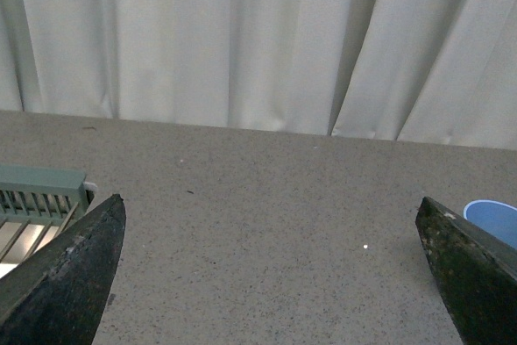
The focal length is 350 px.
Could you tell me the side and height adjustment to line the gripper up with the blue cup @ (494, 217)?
Right: 0.280 m, down: 0.199 m.
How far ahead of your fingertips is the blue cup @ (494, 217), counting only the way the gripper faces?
0.215 m.
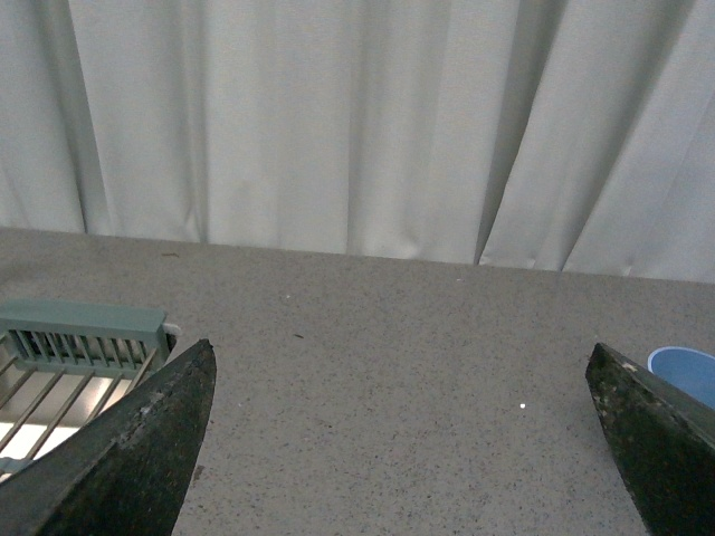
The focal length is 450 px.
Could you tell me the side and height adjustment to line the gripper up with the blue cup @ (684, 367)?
Right: 0.279 m, down: 0.200 m.
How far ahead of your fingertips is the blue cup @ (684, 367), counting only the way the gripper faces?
0.217 m.
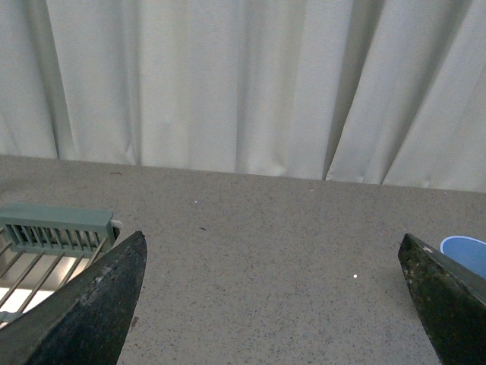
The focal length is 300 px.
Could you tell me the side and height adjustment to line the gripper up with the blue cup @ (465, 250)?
Right: 0.280 m, down: 0.201 m.
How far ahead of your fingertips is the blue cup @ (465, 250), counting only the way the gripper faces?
0.218 m.
